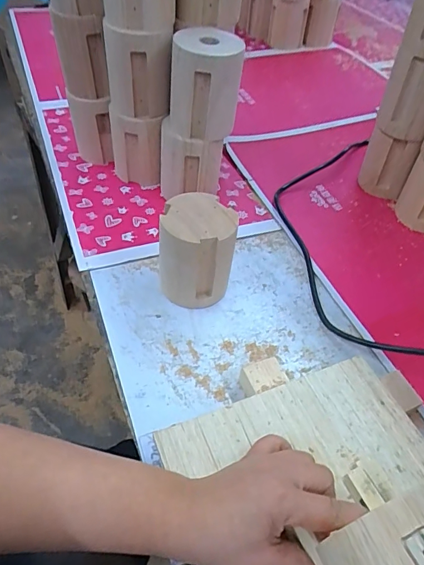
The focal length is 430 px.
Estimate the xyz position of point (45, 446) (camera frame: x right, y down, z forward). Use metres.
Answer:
(-0.108, 0.106, 0.279)

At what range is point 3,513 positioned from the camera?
0.816ft

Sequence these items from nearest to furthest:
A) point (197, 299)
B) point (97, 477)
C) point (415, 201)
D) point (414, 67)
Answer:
point (97, 477) < point (197, 299) < point (414, 67) < point (415, 201)

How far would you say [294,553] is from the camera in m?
0.279

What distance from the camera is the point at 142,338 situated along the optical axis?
446 millimetres

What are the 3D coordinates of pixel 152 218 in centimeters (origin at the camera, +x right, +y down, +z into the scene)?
(-7.8, -8.4, 56.8)

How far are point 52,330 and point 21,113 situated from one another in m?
0.626

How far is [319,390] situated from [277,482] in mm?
130

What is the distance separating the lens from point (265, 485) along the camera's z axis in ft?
0.902

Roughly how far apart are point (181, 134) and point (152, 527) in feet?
1.423

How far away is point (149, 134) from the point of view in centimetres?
56.5

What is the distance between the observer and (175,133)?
1.729 ft

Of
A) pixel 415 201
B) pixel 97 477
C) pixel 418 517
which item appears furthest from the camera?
pixel 415 201

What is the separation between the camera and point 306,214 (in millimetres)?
613

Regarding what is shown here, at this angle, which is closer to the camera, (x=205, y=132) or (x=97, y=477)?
(x=97, y=477)

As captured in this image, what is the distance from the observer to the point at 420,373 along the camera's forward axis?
1.455ft

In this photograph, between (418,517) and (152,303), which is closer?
(418,517)

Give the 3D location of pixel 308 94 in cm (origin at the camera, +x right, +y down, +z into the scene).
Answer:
(19.7, -38.4, 88.1)

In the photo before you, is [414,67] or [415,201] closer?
[414,67]

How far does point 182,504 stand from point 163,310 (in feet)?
0.756

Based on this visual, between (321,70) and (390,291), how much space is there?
0.639m

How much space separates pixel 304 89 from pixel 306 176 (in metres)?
0.346

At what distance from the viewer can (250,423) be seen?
0.364 meters
